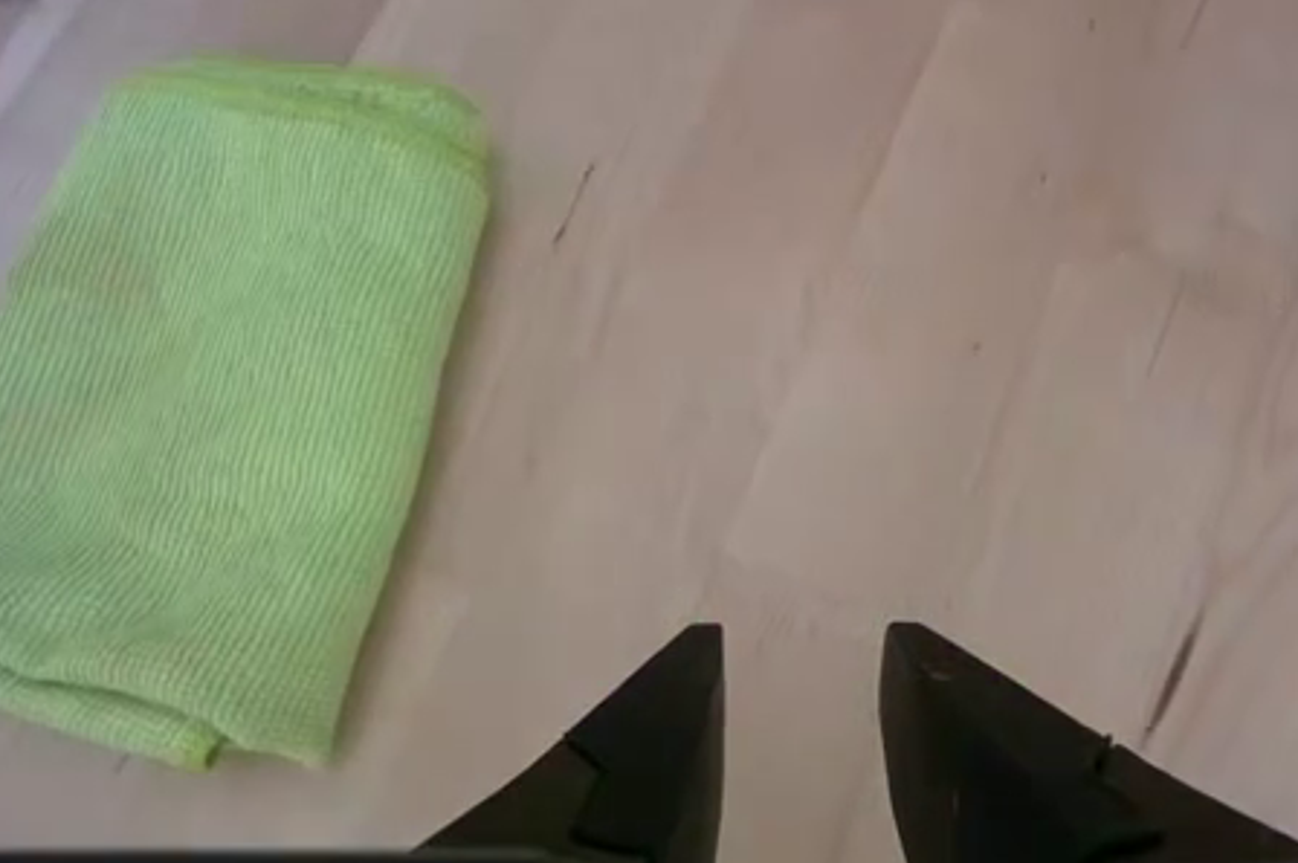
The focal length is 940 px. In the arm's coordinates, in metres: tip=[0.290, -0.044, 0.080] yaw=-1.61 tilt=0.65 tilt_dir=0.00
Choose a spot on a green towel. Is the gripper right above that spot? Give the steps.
Green towel: pixel (117, 560)
Going straight down, the gripper lands at: (780, 735)
Error right in the picture ≈ -0.137 m
Error up in the picture ≈ 0.036 m
Picture right, in the arm's axes = (cos(yaw), sin(yaw)) = (cos(-1.61), sin(-1.61)) = (-0.039, -0.999)
Picture up, in the arm's axes = (-sin(yaw), cos(yaw)) = (0.999, -0.039)
Move = error right × picture right + error up × picture up = -0.137 × (-0.039, -0.999) + 0.036 × (0.999, -0.039) = (0.041, 0.135) m
New position = tip + move = (0.290, -0.044) + (0.041, 0.135) = (0.331, 0.091) m
Distance to move = √(0.041² + 0.135²) = 0.141 m
Lined up (within 0.02 m)? 0.141 ≥ 0.02, so no
